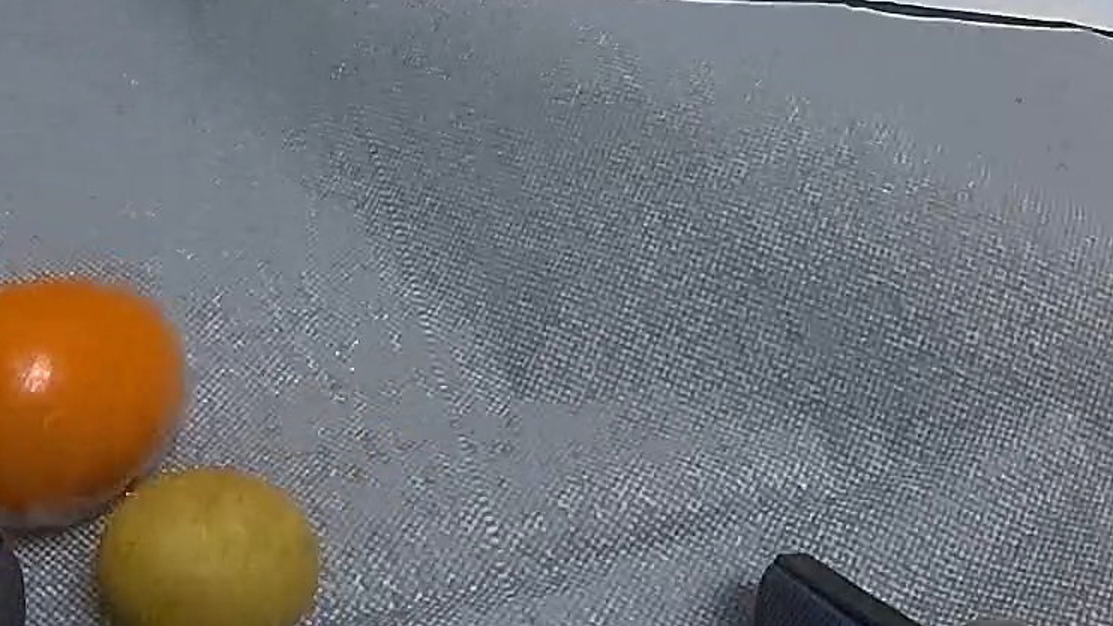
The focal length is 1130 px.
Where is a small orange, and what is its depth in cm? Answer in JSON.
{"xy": [56, 380], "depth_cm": 13.7}
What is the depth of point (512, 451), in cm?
16.0
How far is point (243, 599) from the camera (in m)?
0.128
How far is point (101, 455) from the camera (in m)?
0.139
